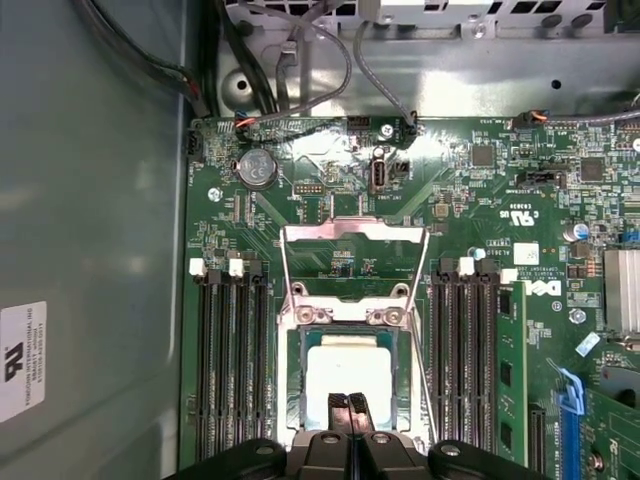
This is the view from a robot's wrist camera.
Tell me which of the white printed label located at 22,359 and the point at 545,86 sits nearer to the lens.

Closer: the white printed label located at 22,359

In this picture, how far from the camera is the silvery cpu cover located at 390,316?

It's about 20.5 cm away.

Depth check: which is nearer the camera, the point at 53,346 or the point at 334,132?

The point at 53,346 sits closer.

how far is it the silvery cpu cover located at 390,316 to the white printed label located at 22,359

15.3 cm

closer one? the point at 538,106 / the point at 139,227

The closer one is the point at 139,227.

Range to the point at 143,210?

I'd estimate 17.9 cm.

